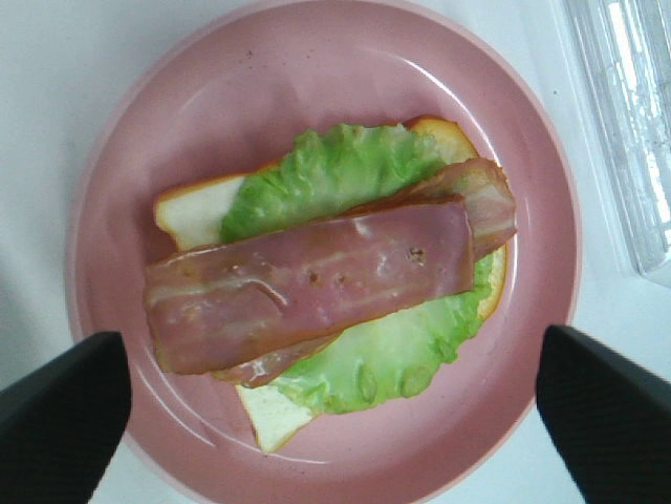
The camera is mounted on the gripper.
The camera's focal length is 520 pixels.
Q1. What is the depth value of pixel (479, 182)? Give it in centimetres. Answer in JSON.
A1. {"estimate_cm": 20.9}

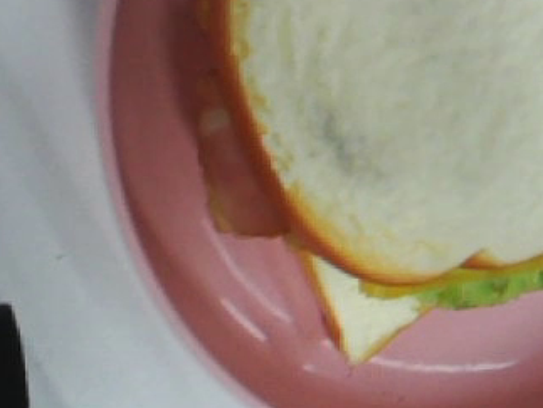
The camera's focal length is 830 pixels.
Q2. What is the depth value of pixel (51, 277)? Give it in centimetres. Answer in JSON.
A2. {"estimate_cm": 23.5}

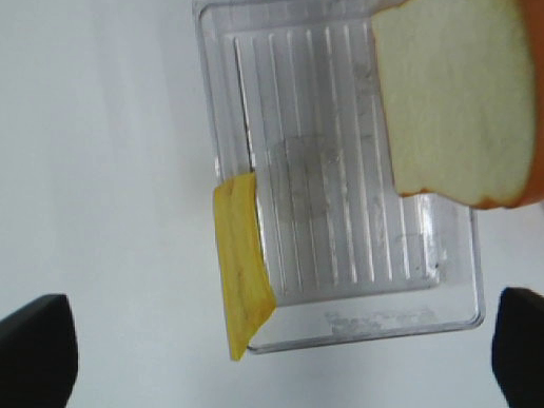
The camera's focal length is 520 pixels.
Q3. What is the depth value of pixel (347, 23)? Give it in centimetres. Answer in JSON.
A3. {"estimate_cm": 30.6}

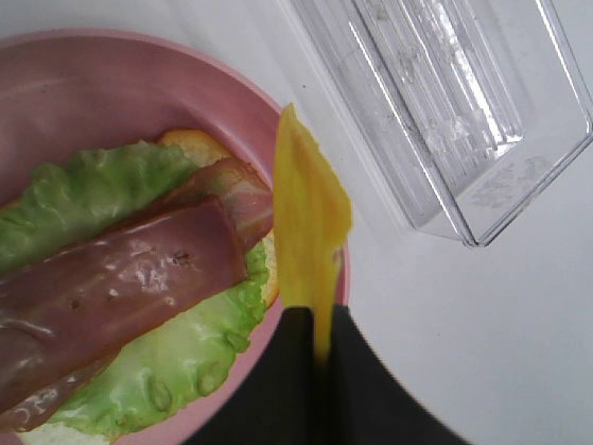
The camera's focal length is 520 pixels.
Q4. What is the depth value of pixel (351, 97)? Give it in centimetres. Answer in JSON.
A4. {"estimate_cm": 29.9}

